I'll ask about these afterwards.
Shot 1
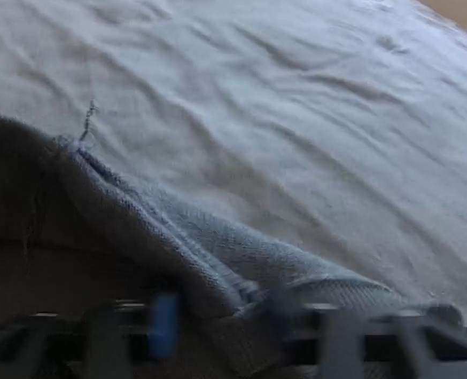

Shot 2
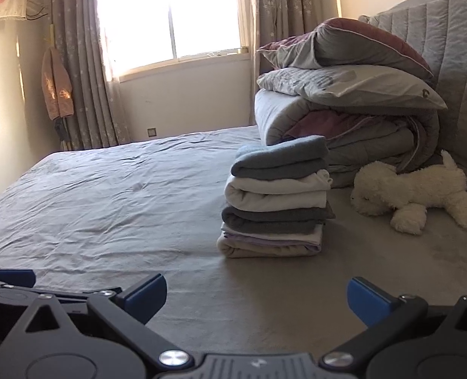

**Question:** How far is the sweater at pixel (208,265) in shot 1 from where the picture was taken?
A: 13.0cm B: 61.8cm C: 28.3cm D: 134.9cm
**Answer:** A

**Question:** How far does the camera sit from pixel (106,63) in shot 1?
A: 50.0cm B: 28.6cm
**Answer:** B

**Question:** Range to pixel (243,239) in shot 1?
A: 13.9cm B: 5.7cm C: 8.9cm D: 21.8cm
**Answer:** A

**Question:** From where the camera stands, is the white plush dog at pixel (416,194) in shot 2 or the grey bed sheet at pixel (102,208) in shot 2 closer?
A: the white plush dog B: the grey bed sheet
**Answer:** A

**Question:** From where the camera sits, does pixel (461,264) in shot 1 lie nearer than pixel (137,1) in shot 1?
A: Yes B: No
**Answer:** A

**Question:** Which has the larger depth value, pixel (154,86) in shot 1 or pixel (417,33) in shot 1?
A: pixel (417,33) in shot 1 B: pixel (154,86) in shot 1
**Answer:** A

